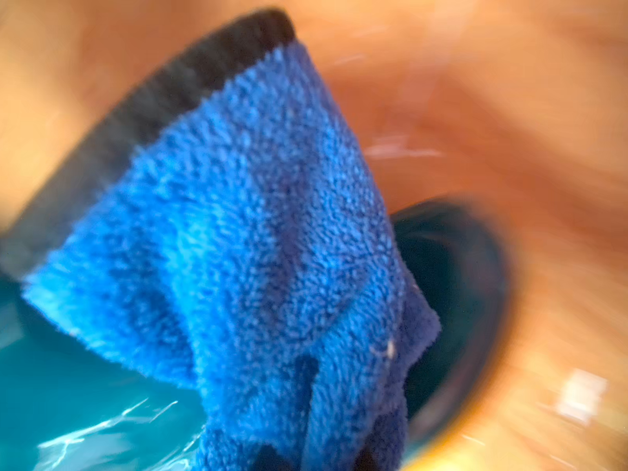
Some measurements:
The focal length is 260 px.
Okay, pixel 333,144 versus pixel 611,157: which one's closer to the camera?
pixel 333,144
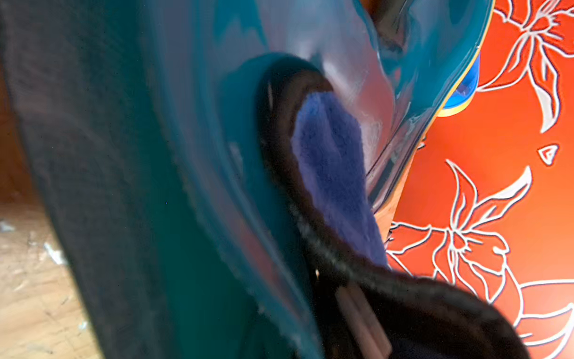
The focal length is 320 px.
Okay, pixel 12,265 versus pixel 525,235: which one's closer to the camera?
pixel 12,265
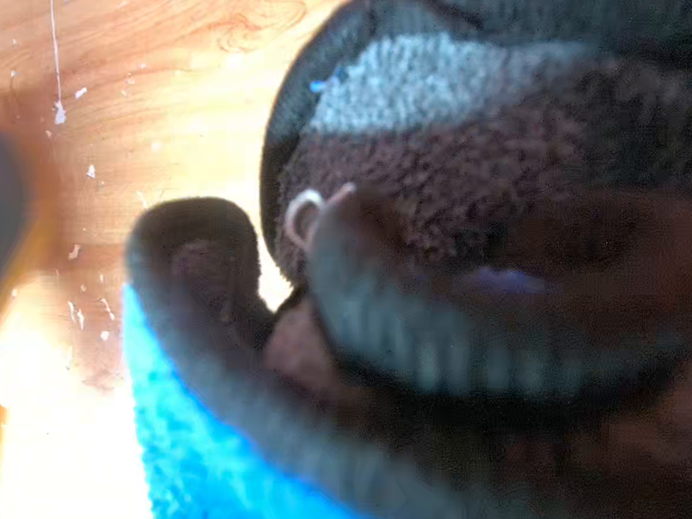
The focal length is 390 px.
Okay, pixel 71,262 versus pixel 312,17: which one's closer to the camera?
pixel 312,17
